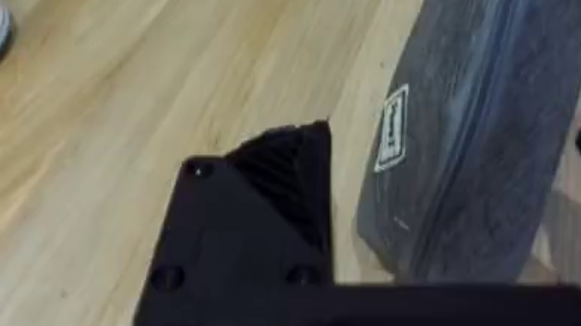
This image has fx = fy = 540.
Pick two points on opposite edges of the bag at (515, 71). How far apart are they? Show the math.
True size ≈ 8.2 cm
Endpoints: (408, 40), (578, 89)
Size in the image = √((578 − 408)² + (89 − 40)²) = 177 px
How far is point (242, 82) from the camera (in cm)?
31.5
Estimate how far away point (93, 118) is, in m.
0.31
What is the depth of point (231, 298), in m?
0.10
